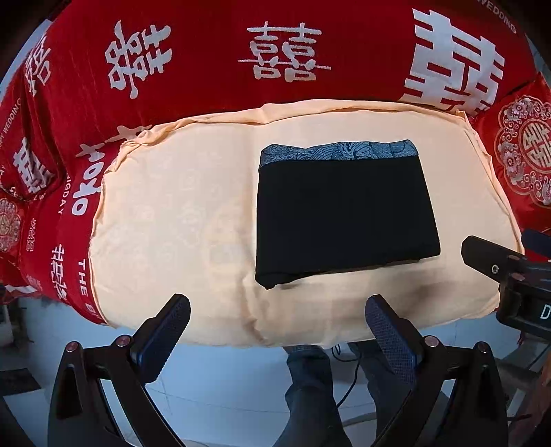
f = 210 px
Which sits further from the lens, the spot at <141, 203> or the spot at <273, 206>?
The spot at <141, 203>
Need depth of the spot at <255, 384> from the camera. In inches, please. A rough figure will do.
31 inches
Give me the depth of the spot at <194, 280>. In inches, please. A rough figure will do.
14 inches
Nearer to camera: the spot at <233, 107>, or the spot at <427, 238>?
The spot at <427, 238>
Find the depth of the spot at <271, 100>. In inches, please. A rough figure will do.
17 inches
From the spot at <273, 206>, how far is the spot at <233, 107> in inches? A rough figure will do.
13 inches
